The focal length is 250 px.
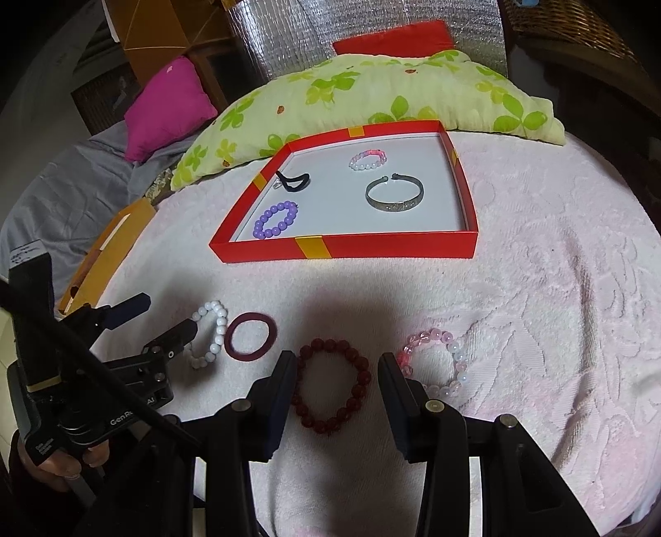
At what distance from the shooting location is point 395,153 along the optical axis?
313 mm

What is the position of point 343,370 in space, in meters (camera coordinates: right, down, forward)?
(0.006, 0.055, 0.169)

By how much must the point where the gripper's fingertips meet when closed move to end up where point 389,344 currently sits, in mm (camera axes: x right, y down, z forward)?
(37, 0, 41)

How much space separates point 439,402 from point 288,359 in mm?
69

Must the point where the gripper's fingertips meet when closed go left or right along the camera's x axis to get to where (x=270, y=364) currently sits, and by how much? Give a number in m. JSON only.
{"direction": "left", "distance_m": 0.051}

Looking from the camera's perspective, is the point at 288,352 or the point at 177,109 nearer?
the point at 288,352

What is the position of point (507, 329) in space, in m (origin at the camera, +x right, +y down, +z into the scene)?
(0.123, 0.027, 0.149)

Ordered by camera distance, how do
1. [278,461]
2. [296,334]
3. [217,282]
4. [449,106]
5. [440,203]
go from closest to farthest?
[278,461] → [296,334] → [440,203] → [217,282] → [449,106]

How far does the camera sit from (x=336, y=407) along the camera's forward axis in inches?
6.12

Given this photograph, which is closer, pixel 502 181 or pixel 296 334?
pixel 296 334

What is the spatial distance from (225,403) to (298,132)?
44.3 cm

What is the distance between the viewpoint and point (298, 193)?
31.3cm

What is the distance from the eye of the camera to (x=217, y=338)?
0.698ft

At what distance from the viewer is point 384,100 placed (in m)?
0.331

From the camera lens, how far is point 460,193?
8.93 inches

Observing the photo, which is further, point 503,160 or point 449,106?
point 449,106

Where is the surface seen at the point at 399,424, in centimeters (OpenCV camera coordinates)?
(2.3, 4.7, 7.8)

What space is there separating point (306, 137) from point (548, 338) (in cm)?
44.0

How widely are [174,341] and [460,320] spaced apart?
208 millimetres

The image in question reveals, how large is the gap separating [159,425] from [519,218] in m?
0.308

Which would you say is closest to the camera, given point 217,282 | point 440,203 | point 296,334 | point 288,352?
point 288,352

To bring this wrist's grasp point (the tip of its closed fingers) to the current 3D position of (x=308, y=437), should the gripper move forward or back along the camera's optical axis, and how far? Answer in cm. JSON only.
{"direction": "forward", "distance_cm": 2.1}

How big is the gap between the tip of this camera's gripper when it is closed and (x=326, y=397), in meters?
0.048

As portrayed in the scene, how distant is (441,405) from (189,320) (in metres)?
0.186

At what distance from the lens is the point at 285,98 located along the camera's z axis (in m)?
0.389

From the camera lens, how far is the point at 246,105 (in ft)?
1.410

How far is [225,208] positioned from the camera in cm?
36.6
